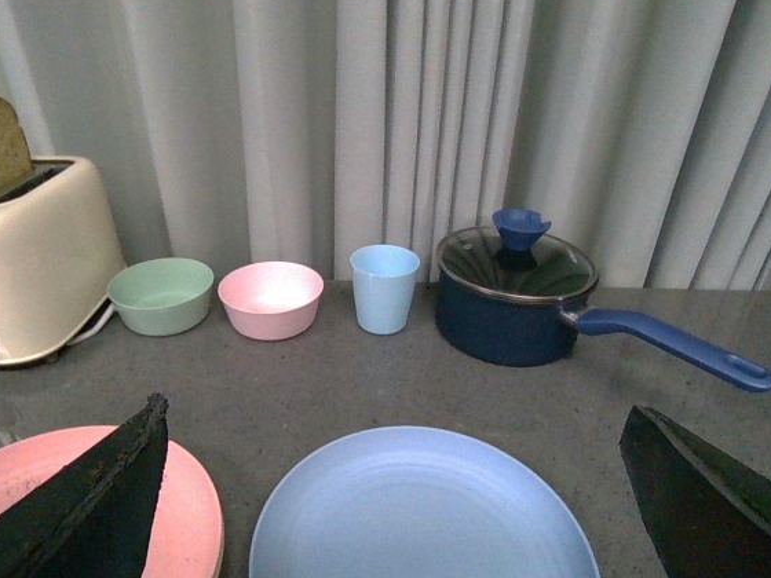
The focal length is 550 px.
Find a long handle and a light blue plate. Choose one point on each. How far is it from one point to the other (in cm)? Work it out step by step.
Long handle: at (723, 364), depth ≈ 42.0 cm
Light blue plate: at (398, 525), depth ≈ 39.5 cm
Difference in the image plane ≈ 27.8 cm
Depth difference = 42.0 − 39.5 = 2.5 cm
Total distance = √(difference in the image plane² + depth difference²) = √(27.8² + 2.5²) = 27.9 cm
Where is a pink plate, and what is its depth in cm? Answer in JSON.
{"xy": [185, 553], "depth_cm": 36.3}
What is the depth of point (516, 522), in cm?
39.6
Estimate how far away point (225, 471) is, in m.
0.445
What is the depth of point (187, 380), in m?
0.543
